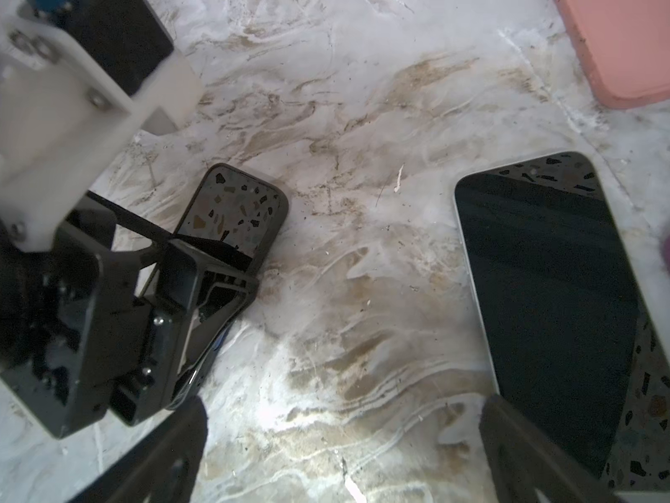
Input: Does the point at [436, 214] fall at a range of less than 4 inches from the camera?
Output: no
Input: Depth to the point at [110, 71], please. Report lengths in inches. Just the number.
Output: 3.8
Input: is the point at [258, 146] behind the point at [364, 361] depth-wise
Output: yes
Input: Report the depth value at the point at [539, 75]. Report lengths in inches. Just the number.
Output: 6.7
